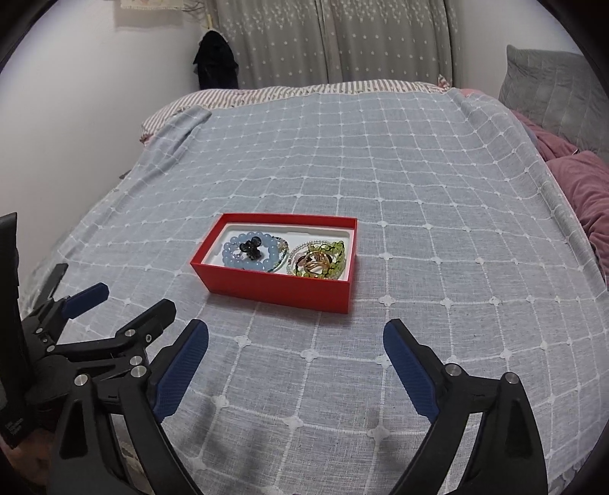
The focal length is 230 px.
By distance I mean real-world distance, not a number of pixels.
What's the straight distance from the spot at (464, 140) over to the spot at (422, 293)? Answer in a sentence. That's roughly 57.4cm.
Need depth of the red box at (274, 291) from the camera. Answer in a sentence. I'd say 24.5cm.
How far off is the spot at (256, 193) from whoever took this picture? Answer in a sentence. Its depth is about 44.9cm.
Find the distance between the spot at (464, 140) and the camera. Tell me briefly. Looks like 49.5cm.
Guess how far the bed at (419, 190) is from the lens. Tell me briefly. Somewhere near 39.9cm.
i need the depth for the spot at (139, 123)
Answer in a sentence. The camera is 140.3cm from the spot at (139, 123).
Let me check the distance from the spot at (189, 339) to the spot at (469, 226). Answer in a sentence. I'd say 40.3cm.
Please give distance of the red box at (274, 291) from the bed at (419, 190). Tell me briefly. About 34.4cm, straight-line.
